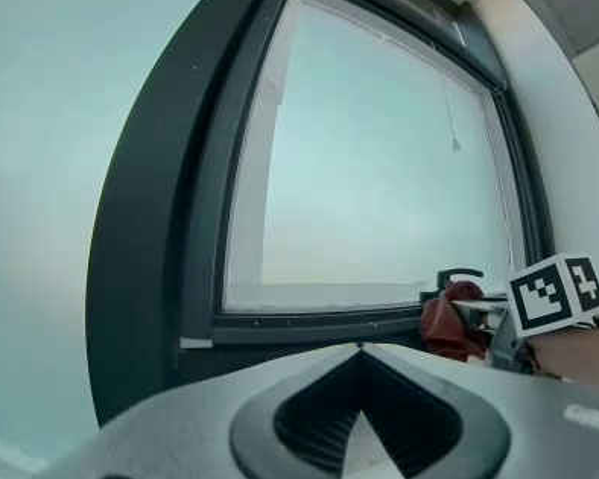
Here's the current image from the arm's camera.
### Which is the closer of the two, the spot at pixel (310, 148) or the spot at pixel (167, 309)?
spot at pixel (167, 309)

### Compare the depth of the spot at pixel (227, 227) and the spot at pixel (424, 198); which is closer to the camera?
spot at pixel (227, 227)

### For the spot at pixel (493, 225) and the spot at pixel (295, 277), how much farther from the camera is the first, in mm? Roughly is fine. Number only.
160

### What distance is there between the spot at pixel (227, 227) and the spot at pixel (310, 148), in mm? Roughly is fine. Number only.
208

### Looking at this photo, what's the depth of the spot at pixel (316, 320), in mm? Roughly is fine. Number only.
281

